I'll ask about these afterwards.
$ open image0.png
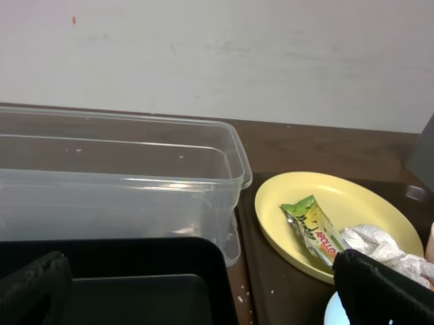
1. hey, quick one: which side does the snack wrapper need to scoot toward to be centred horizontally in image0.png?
Left
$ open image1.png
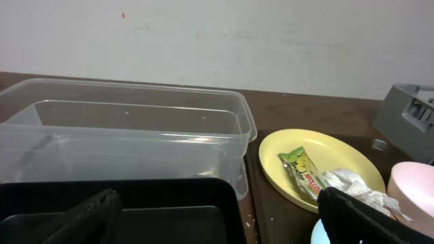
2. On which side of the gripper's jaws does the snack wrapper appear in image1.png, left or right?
Right
